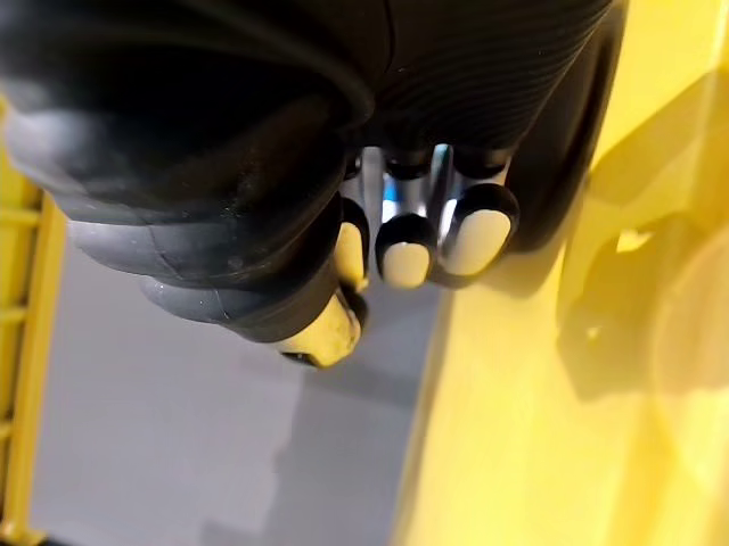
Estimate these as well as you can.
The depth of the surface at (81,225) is 6.0 cm.
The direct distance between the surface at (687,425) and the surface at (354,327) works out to 11.1 cm.
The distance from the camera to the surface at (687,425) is 10.9 cm.
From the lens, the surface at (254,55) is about 4.4 cm away.
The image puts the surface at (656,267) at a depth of 11.4 cm.
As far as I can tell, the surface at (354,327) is 11.3 cm from the camera.
